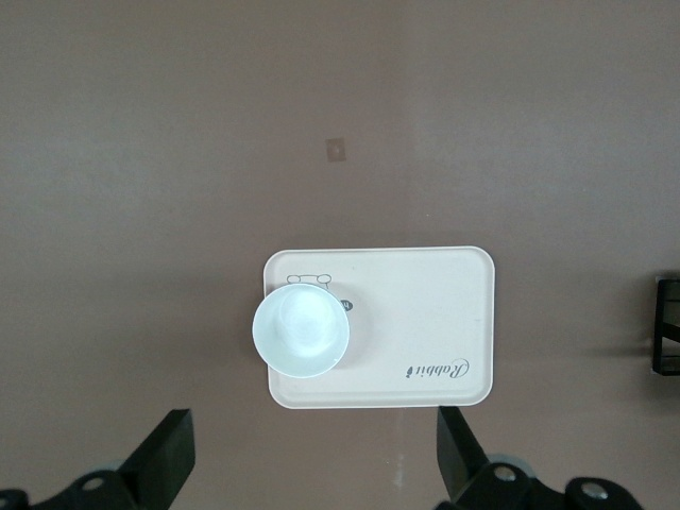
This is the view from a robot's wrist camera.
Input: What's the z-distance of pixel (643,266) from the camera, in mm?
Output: 547 mm
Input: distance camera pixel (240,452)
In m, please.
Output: 0.585 m
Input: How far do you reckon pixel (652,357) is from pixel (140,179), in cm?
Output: 73.5 cm
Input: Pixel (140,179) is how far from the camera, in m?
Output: 0.545 m
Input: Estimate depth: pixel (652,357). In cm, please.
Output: 55.9 cm
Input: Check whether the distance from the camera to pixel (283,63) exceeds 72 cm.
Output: no
